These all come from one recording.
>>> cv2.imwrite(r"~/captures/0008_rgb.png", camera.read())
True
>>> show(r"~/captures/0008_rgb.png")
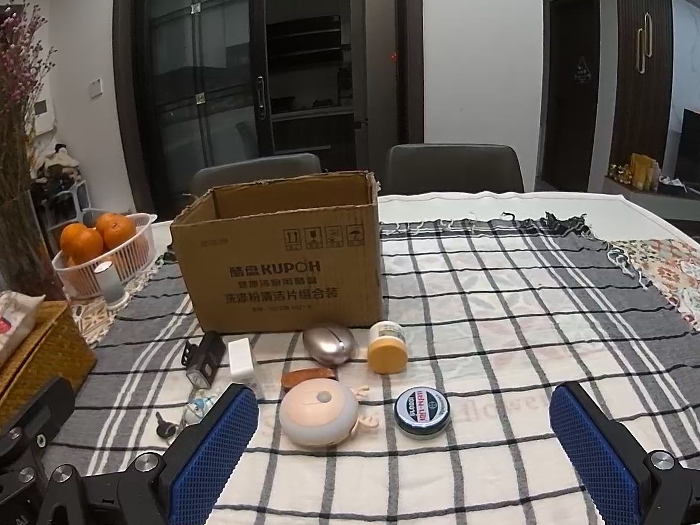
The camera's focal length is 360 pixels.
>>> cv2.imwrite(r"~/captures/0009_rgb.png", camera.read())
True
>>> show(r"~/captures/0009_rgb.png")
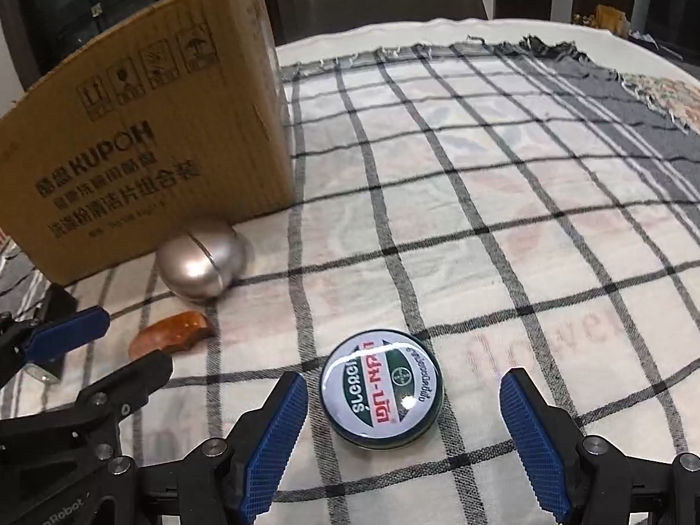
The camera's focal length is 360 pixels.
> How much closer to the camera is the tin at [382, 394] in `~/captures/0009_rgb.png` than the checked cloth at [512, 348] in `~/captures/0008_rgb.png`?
24.9 centimeters.
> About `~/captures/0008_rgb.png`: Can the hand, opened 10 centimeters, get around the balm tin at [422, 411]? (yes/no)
Yes.
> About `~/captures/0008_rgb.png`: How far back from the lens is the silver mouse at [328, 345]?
35.2 centimeters.
